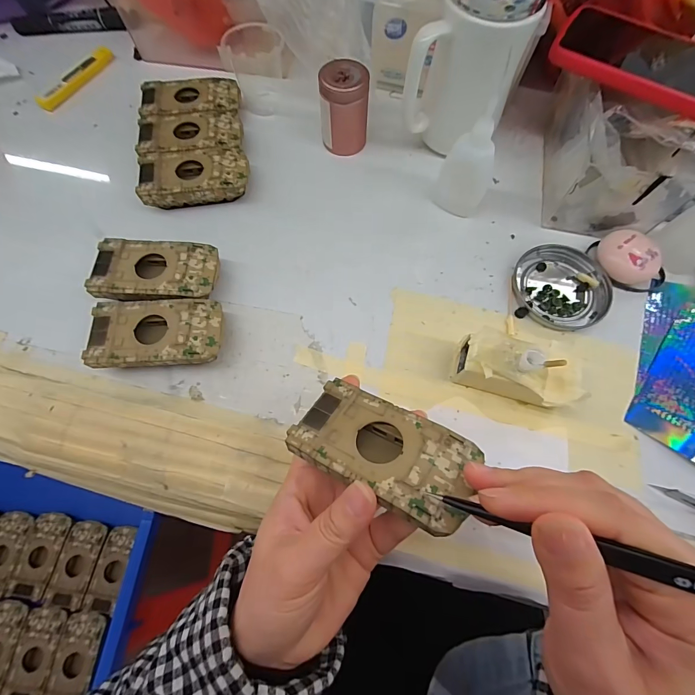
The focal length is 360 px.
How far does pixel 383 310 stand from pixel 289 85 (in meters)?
0.307

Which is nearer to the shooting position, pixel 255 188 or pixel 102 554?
pixel 255 188

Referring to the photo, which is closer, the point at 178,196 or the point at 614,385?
the point at 614,385

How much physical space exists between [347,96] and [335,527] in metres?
0.339

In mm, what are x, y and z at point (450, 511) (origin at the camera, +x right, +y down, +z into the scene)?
(47, 75, 163)

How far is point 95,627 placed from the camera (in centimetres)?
44.3

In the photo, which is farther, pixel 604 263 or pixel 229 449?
pixel 604 263

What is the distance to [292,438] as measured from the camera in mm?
192

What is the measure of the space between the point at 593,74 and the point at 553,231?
0.417ft

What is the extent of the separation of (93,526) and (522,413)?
56.2cm

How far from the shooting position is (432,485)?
17.0 cm

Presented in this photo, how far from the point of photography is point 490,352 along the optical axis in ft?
0.814

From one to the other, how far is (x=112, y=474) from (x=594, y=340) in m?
0.378

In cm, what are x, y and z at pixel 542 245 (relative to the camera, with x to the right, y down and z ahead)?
(17.6, -9.2, 32.1)

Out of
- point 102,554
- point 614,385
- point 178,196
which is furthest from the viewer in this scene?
point 102,554

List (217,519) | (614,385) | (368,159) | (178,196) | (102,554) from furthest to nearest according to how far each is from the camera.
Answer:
(102,554) > (368,159) > (178,196) > (614,385) > (217,519)

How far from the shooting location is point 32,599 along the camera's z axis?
0.452 meters

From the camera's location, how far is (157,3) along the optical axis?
365 mm

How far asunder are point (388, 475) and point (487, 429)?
0.122 metres

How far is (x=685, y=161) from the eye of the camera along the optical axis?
0.292 metres

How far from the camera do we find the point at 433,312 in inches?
11.75

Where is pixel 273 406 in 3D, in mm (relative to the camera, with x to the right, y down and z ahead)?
(-56, 45, 271)

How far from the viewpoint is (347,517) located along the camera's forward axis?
167 millimetres
